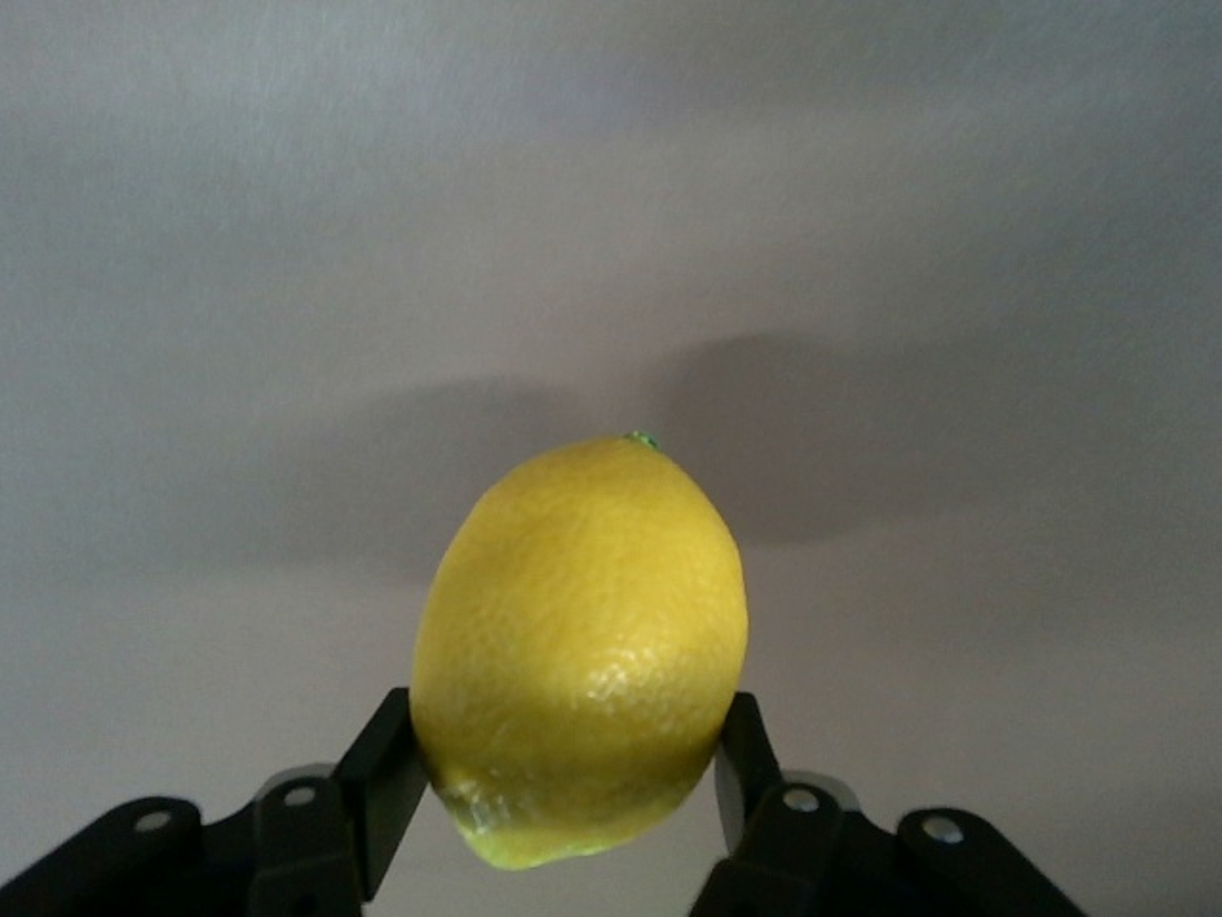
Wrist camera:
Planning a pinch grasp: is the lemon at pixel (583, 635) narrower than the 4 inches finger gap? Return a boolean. True
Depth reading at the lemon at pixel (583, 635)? 5.0 inches.
